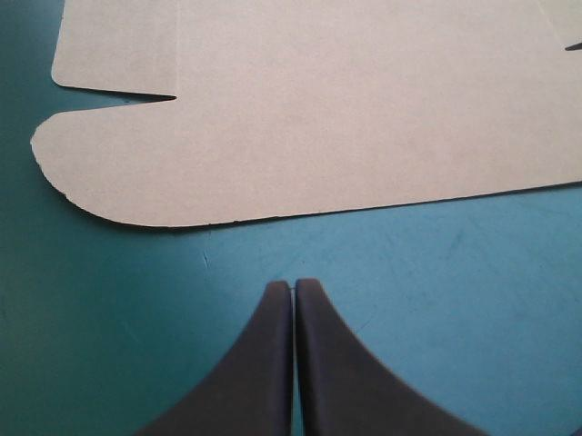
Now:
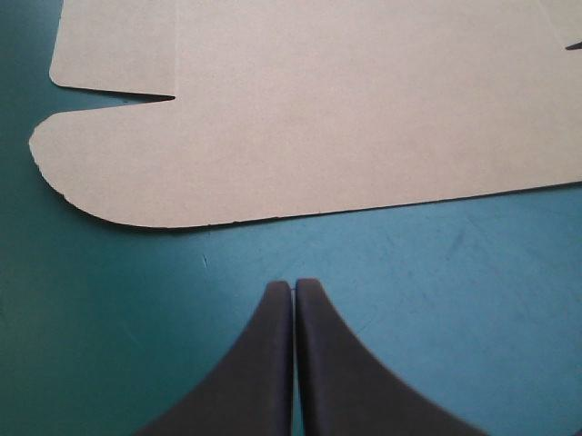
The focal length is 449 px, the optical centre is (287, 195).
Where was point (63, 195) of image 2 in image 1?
[64, 195]
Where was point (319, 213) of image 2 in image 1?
[319, 212]
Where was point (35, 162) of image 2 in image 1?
[37, 161]
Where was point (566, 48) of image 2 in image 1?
[566, 49]
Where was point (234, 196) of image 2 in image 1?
[234, 196]
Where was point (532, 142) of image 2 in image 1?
[532, 142]
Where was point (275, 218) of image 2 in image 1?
[276, 217]
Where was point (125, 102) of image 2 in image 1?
[126, 102]
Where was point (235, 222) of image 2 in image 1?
[235, 221]
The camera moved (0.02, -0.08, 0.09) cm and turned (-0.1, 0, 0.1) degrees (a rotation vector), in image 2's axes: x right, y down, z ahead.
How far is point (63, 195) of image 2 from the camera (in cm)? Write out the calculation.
Match in image 1: (64, 195)
Lens distortion: small
With the camera's turn undone = (64, 195) rotated by (0.1, 0, -0.1) degrees = (64, 195)
Parallax in x = 64 - 63 = 1 px, too small to triangulate
Depth ≈ 25.7 cm
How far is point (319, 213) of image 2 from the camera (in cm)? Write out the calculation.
Match in image 1: (319, 212)
Lens distortion: small
With the camera's turn undone = (319, 212) rotated by (0.1, 0, -0.1) degrees = (319, 211)
Parallax in y = 211 - 213 = -2 px, too small to triangulate
Depth ≈ 25.3 cm
